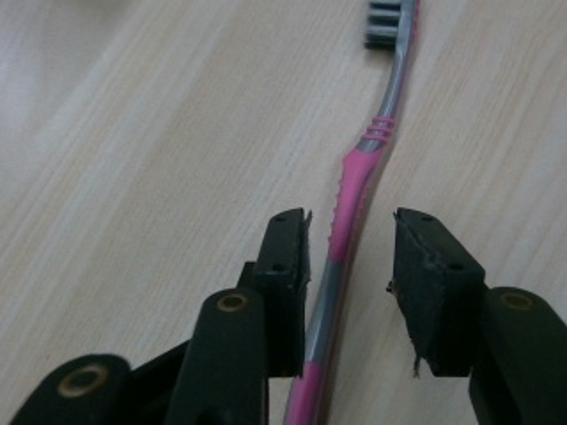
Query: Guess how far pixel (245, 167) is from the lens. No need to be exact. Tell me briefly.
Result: Around 6 inches.
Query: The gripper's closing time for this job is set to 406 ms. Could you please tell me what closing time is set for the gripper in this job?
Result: 406 ms
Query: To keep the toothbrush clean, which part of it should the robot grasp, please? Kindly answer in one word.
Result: Handle
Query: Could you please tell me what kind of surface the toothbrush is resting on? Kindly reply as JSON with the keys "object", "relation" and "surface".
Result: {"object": "toothbrush", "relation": "on", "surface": "light wood-grain surface"}
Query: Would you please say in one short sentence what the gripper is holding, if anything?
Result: The gripper's jaws are open and it isn't holding anything.
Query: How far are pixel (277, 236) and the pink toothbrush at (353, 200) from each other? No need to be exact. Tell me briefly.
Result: That's roughly 2 inches.
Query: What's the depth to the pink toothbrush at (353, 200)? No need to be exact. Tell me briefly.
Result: Roughly 5 inches from the viewpoint.
